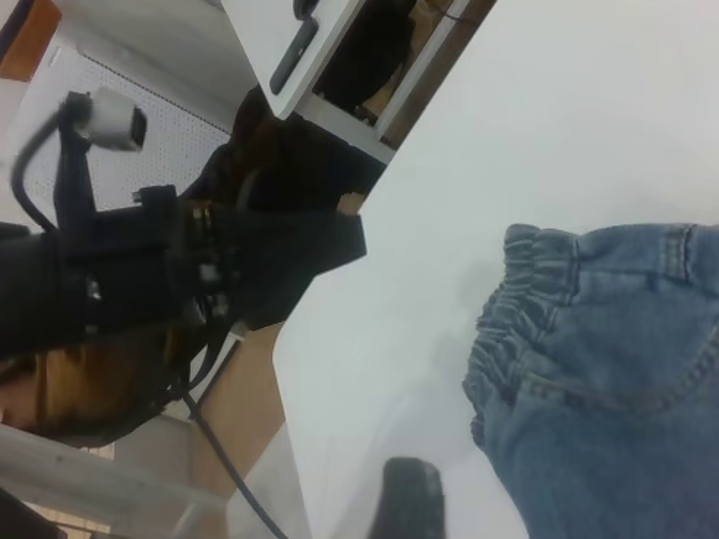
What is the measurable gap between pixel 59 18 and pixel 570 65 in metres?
1.691

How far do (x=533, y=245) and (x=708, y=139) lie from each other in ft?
0.378

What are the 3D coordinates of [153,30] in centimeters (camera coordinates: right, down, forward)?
(-50.2, -58.2, 217.0)

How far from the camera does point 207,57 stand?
224.1 centimetres

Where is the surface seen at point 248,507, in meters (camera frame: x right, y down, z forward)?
(-0.172, 0.369, 1.375)

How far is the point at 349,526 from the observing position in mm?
602

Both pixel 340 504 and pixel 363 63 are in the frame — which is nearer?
pixel 340 504

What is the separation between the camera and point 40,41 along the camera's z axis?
6.565 ft

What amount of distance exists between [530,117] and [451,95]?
0.413 ft

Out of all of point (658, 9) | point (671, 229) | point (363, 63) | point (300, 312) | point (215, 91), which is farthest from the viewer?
point (215, 91)

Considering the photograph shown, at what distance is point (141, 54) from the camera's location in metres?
2.188

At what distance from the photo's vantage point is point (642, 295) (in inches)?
15.22

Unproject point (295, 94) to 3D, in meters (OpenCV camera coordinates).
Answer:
(-0.101, -0.274, 1.397)

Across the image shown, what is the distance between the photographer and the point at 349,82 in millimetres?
1666

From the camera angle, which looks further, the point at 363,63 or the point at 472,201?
the point at 363,63

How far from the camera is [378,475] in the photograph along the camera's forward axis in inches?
23.56

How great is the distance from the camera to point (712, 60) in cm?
48.8

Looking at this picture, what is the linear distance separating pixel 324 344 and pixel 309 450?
3.71 inches

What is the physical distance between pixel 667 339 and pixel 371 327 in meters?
0.334

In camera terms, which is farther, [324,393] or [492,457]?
[324,393]

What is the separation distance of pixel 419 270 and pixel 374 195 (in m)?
0.139

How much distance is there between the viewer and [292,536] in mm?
1223

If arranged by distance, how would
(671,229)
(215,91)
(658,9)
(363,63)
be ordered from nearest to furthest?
1. (671,229)
2. (658,9)
3. (363,63)
4. (215,91)
